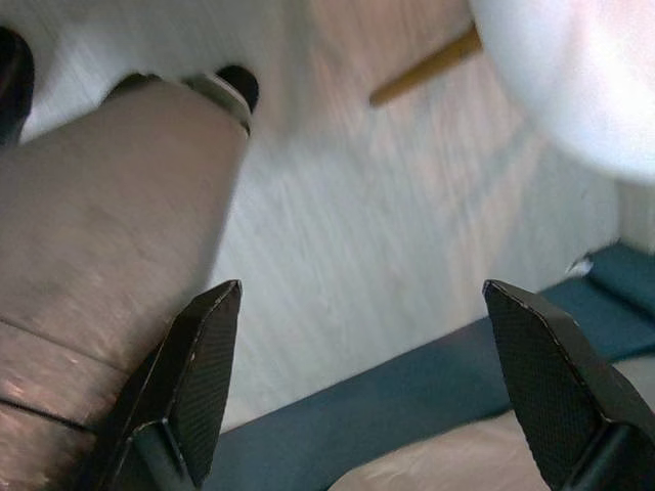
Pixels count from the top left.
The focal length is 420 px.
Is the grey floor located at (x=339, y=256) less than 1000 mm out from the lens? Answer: Yes.
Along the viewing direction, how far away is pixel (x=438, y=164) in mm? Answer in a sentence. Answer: The camera is 651 mm from pixel (x=438, y=164).
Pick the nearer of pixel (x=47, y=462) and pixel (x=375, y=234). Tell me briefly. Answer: Looks like pixel (x=47, y=462).
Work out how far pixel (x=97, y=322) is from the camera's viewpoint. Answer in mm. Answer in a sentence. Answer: The depth is 86 mm.
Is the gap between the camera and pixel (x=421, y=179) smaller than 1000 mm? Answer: Yes.
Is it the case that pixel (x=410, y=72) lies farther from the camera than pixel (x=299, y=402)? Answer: No.
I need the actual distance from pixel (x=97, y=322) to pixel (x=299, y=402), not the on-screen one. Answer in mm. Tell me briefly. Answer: Just about 727 mm.
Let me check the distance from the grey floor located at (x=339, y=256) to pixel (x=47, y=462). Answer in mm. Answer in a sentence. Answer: That's roughly 597 mm.
